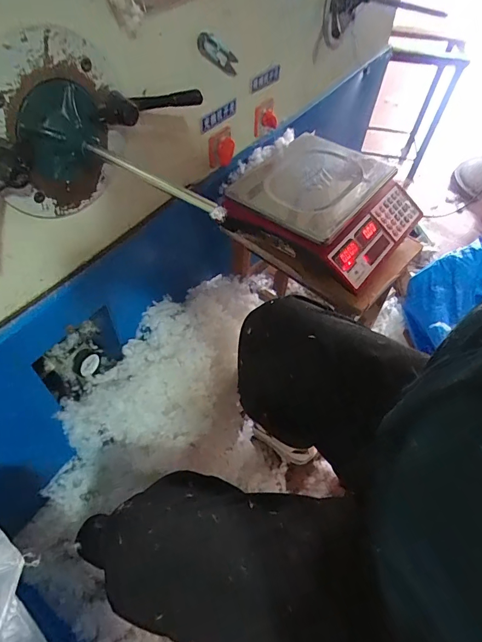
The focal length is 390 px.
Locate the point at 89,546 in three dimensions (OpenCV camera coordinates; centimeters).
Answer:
(-26.1, 38.9, 67.5)

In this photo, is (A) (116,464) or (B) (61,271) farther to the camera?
(A) (116,464)

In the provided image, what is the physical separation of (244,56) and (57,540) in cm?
97.3

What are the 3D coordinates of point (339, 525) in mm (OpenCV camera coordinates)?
(103, 215, 409)

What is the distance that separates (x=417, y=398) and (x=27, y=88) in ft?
1.496

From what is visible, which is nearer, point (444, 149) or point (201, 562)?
point (201, 562)

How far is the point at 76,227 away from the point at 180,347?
0.272m

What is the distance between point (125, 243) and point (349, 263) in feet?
1.271

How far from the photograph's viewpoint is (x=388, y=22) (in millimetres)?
1114

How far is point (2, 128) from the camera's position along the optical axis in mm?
384

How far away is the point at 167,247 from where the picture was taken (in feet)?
2.468

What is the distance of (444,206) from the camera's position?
5.497 ft

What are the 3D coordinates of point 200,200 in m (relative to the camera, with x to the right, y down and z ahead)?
(-0.041, -0.120, 0.390)

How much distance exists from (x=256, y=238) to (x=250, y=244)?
1.8cm

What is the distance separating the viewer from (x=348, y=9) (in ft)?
2.693

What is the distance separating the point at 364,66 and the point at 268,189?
65.9cm

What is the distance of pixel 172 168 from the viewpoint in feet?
2.340

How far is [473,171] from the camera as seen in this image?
1687 millimetres

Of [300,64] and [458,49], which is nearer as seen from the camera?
[300,64]

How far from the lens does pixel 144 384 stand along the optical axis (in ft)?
2.159

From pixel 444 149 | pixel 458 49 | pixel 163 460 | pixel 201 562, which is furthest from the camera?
pixel 444 149

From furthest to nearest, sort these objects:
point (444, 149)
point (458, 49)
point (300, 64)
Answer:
point (444, 149), point (458, 49), point (300, 64)

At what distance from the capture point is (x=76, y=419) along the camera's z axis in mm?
685
